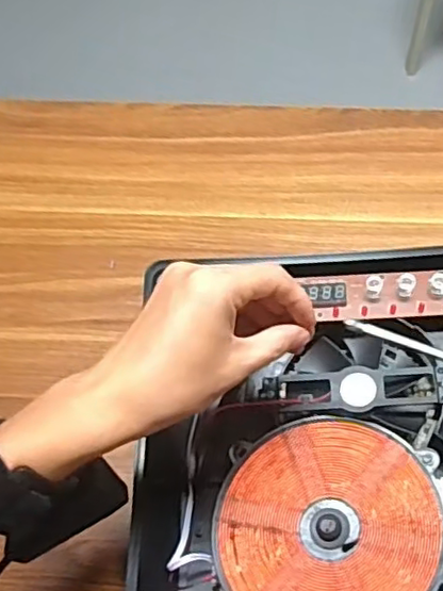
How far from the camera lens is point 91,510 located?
390 mm

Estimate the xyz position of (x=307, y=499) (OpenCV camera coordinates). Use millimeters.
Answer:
(59, 142, 435)

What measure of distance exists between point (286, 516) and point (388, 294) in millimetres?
191

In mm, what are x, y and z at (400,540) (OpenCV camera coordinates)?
(120, 165, 410)

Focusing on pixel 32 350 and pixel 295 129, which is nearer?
pixel 32 350

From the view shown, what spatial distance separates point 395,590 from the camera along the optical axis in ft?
1.29

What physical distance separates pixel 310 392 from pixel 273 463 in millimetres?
64

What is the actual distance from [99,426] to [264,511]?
151mm

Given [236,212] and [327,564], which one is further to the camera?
[236,212]

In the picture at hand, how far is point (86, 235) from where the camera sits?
64.3 cm

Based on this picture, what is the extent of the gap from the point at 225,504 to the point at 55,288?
0.896 feet

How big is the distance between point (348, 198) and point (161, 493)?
1.053 feet

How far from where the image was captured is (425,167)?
2.030 feet

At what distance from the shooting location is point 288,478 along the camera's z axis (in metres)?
0.45

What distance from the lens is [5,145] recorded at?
2.296ft

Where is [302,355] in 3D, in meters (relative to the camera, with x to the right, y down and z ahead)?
(0.066, 0.048, 0.519)

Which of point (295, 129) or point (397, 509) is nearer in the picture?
point (397, 509)

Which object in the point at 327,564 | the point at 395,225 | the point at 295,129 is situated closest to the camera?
the point at 327,564

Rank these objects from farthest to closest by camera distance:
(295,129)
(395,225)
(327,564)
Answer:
(295,129), (395,225), (327,564)

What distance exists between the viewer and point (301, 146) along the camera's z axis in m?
0.65

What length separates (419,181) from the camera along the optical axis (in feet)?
2.01

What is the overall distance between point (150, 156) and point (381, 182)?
0.23 m

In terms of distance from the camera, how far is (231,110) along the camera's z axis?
2.248 feet
